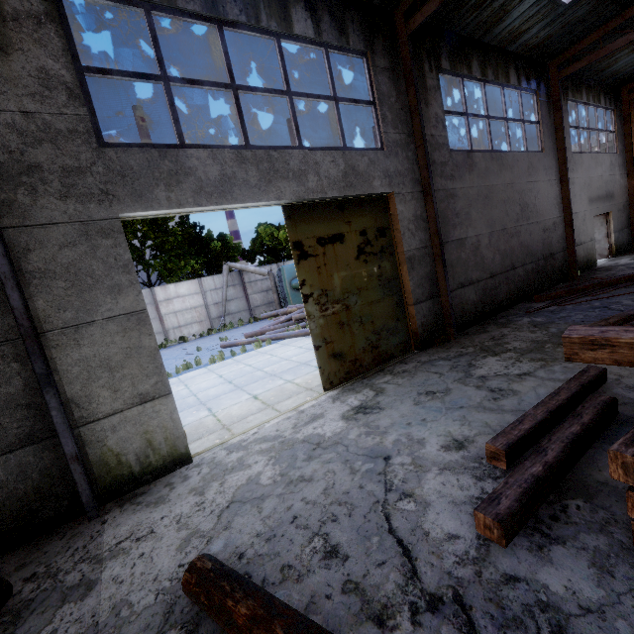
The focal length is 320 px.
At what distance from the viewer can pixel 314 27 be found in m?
6.18

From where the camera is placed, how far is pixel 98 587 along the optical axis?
10.2 feet

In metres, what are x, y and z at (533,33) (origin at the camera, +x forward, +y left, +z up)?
(9.48, -6.48, 8.49)

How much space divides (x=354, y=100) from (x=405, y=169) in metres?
1.90

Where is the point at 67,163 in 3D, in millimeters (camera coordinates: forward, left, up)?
(4176, 3282, 2016)

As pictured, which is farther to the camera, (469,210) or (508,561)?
(469,210)

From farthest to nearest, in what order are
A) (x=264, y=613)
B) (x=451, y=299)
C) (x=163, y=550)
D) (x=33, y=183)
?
(x=451, y=299) > (x=33, y=183) > (x=163, y=550) > (x=264, y=613)

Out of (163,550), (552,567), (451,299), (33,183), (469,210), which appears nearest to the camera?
(552,567)

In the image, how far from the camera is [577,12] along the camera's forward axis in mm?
9102

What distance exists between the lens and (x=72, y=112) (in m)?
4.20

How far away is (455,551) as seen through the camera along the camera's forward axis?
267 centimetres

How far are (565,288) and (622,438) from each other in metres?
9.96

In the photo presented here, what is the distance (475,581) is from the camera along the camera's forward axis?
2.40m

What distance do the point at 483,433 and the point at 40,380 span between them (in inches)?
221

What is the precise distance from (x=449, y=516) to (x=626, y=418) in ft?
8.86

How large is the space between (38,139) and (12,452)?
393cm

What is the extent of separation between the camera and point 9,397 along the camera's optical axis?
3896 millimetres

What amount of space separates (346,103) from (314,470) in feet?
23.1

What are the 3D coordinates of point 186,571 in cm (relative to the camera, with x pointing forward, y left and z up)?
(270, 111, -217)

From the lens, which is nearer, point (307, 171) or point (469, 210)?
point (307, 171)

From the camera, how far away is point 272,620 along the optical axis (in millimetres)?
2129

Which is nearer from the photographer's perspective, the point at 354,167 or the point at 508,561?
the point at 508,561

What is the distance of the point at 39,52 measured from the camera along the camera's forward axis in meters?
4.01
